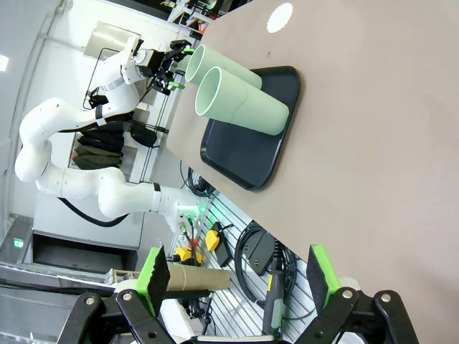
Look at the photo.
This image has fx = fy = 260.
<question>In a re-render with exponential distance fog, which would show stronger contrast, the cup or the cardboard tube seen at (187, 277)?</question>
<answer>The cup.</answer>
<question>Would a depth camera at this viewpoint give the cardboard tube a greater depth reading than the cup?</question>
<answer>Yes.</answer>
